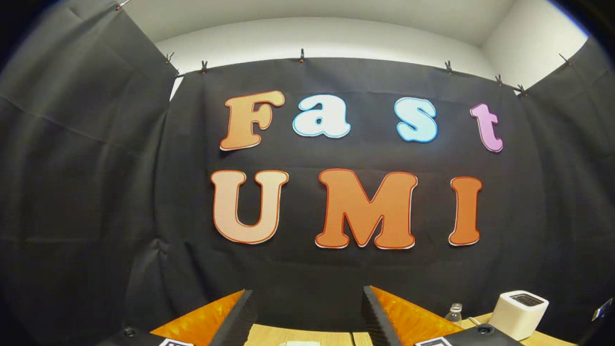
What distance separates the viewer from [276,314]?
2.356 ft

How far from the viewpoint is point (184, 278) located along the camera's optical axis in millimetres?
748

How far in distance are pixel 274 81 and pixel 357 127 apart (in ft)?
1.540

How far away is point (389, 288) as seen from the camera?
2.186 feet

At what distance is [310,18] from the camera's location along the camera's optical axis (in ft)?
5.184

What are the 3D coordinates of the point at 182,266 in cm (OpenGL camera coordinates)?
(-52.0, -43.5, -76.3)

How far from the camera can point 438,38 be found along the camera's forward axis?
1.304 metres

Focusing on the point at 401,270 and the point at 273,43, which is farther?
the point at 273,43

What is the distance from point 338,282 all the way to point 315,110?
75.7cm

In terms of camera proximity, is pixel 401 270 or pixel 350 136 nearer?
pixel 401 270

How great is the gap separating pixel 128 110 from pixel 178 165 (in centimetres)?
38.4

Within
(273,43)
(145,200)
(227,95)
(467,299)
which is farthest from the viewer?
(273,43)

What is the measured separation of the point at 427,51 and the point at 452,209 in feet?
4.452

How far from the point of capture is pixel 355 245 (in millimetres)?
742

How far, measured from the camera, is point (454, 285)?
0.611m

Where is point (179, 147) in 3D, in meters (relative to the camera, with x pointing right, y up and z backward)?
(-0.586, 0.145, -0.918)

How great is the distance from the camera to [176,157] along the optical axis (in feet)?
2.952

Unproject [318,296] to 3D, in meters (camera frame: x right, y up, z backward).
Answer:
(0.043, -0.512, -0.722)

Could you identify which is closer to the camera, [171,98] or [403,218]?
[403,218]

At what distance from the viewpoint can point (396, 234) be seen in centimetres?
71.6

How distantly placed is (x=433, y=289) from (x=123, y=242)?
3.762 ft

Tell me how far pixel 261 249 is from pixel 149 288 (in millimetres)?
511

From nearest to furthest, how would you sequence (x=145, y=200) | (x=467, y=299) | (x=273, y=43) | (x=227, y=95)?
(x=467, y=299) < (x=145, y=200) < (x=227, y=95) < (x=273, y=43)
